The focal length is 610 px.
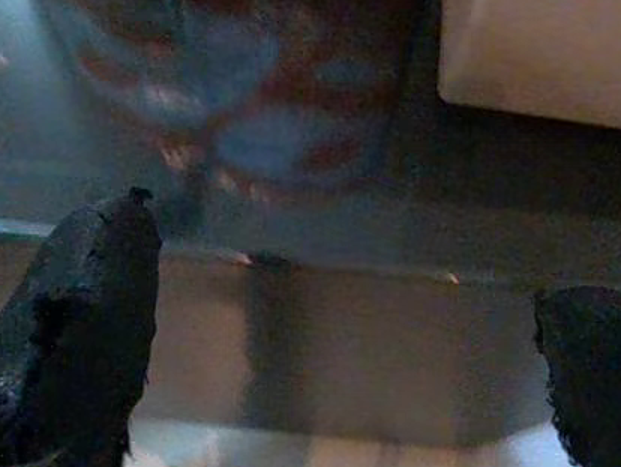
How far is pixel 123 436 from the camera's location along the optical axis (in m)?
0.076

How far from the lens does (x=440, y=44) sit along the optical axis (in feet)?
0.951

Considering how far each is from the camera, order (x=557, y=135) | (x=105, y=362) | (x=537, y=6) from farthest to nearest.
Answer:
(x=557, y=135)
(x=537, y=6)
(x=105, y=362)

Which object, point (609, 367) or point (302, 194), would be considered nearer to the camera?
point (609, 367)

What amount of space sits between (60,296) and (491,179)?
0.219 m

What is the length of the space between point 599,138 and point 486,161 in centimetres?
5.3

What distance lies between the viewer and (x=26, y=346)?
63 mm

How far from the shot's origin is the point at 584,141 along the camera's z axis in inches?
10.58

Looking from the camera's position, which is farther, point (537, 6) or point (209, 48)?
point (209, 48)

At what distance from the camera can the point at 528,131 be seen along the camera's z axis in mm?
270

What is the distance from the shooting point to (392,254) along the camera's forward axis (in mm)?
244

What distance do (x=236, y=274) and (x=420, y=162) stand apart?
3.60 inches

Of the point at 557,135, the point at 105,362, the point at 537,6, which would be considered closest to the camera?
the point at 105,362

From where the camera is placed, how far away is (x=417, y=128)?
269mm

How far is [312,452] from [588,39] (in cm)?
59.9

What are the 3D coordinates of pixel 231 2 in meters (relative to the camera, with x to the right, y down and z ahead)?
(-0.039, -0.113, 0.299)

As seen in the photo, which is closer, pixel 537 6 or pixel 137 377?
pixel 137 377

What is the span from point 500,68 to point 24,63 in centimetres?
20.9

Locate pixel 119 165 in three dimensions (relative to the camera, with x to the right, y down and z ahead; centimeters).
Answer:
(-8.0, -2.8, 25.4)

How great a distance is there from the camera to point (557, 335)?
9.8 cm

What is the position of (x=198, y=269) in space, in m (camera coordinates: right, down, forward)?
(-0.047, 0.015, 0.255)

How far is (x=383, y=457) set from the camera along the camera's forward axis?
71.8 centimetres

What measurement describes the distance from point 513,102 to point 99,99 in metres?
0.183
